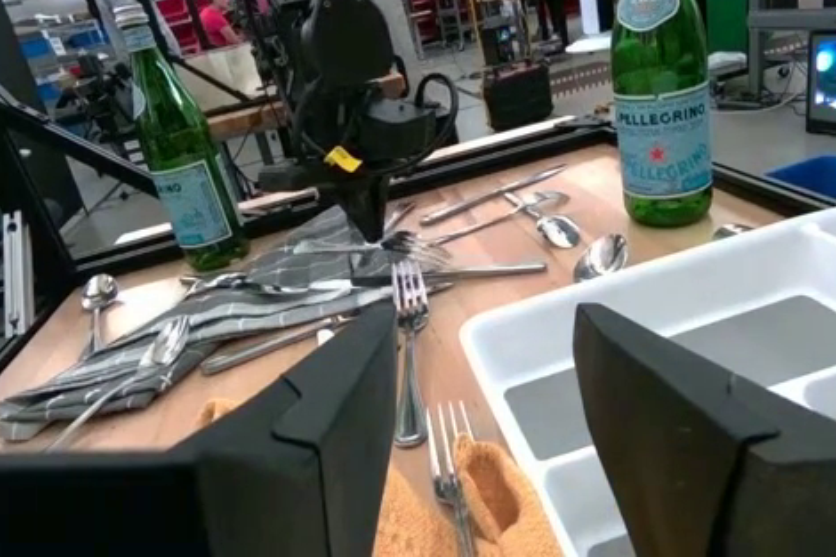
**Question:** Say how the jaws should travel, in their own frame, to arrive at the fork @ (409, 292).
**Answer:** You'd move 0.031 m to the left, 0.160 m down and 0.342 m forward.

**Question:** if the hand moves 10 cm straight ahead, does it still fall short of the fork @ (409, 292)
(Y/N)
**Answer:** Y

